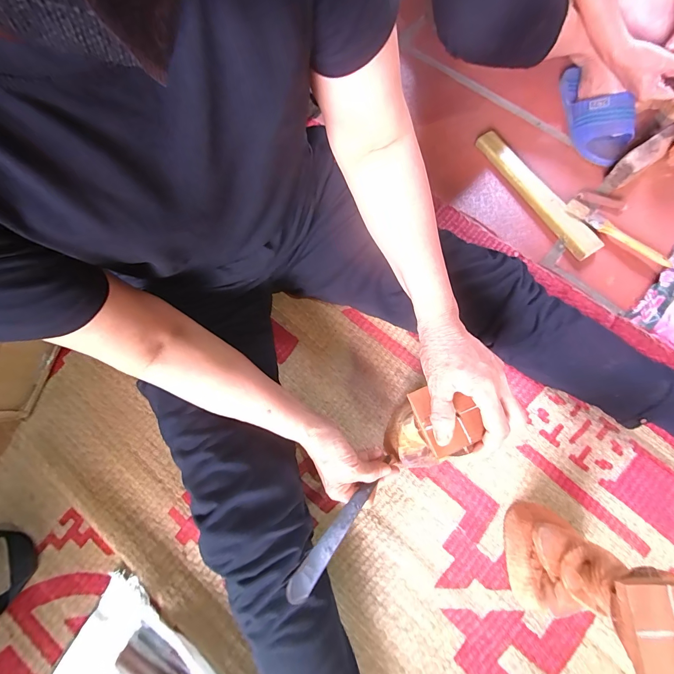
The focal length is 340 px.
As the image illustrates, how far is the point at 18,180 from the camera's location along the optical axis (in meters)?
0.162

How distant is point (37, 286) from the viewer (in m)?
0.205

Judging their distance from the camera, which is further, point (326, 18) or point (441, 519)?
point (441, 519)

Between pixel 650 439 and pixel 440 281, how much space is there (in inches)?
16.09

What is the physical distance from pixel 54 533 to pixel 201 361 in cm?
36.3

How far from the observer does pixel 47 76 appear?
0.486ft

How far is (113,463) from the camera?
0.487 meters

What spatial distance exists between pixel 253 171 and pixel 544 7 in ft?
1.570

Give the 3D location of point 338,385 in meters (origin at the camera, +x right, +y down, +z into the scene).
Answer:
(0.002, 0.075, 0.514)

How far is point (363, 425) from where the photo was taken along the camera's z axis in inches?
19.62

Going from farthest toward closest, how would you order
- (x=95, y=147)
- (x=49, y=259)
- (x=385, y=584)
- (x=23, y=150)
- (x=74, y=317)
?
(x=385, y=584) → (x=74, y=317) → (x=49, y=259) → (x=95, y=147) → (x=23, y=150)

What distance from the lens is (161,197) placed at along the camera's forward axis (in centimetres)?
21.6

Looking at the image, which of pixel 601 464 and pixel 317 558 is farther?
pixel 601 464

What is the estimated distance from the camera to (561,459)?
1.550ft

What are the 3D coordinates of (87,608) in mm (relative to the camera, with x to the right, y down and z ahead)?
(-320, 348, 430)

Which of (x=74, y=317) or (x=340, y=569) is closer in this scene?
(x=74, y=317)

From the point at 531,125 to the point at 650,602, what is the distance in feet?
2.406

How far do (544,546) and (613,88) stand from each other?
74.3cm

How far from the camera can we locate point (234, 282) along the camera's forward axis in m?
0.407

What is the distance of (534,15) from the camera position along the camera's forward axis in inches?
17.05

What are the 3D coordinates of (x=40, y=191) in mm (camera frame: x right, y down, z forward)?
(-150, -73, 169)

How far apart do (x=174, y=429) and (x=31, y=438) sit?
29.0 cm

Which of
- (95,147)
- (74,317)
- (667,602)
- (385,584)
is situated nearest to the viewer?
(95,147)
